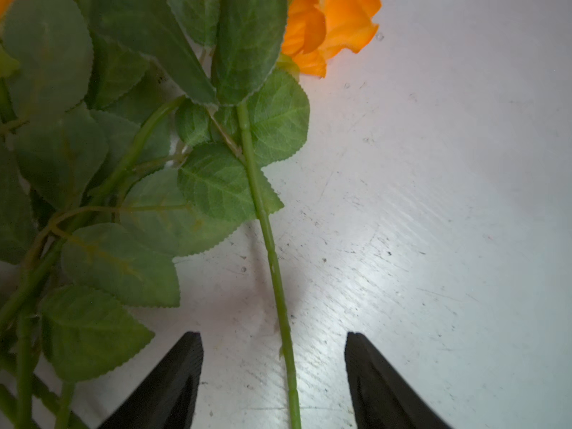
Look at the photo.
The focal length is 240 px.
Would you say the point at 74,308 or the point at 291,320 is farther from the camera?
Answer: The point at 291,320.
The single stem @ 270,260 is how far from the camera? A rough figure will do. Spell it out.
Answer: Thirteen centimetres.
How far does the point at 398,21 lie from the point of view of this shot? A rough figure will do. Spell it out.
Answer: Fourteen centimetres.
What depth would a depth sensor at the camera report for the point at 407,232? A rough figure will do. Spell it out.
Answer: Fourteen centimetres.
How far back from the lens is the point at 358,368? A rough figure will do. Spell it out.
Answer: Eight centimetres.
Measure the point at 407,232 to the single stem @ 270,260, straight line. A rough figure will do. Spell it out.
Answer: Eight centimetres.
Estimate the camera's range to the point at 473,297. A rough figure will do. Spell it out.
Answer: Fifteen centimetres.
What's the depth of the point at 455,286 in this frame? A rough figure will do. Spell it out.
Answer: Fifteen centimetres.
